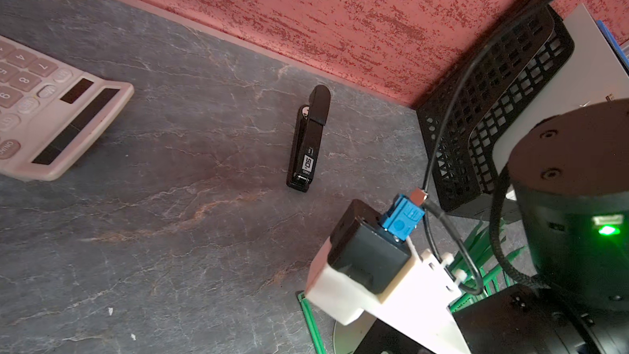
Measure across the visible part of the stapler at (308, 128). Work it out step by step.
Actual span: about 15.2 cm
Endpoints: (295, 189), (319, 84)
Apparent span = sqrt((319 - 295)^2 + (189 - 84)^2) = 108 px
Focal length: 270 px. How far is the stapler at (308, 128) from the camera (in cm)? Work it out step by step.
Distance from the camera = focal length * actual span / apparent span = 270 * 15.2 / 108 = 38.0 cm
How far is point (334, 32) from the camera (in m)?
0.47
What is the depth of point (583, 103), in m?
0.42
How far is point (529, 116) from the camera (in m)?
0.51
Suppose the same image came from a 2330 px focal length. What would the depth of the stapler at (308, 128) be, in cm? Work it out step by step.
Distance from the camera = focal length * actual span / apparent span = 2330 * 15.2 / 108 = 327.9 cm
